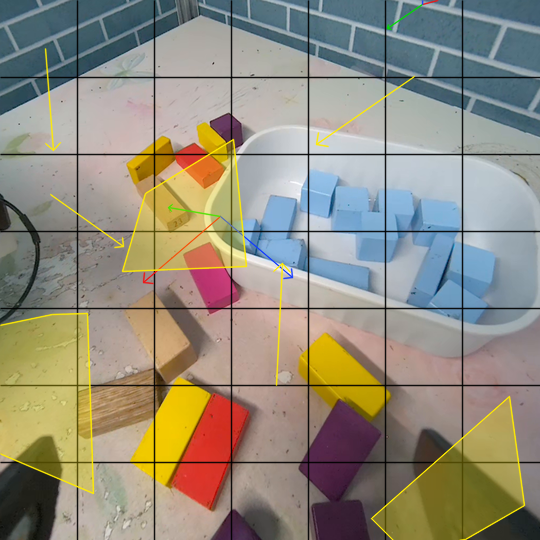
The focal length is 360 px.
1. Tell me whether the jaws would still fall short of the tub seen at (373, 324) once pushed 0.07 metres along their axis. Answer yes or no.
Yes.
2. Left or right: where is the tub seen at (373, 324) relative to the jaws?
right
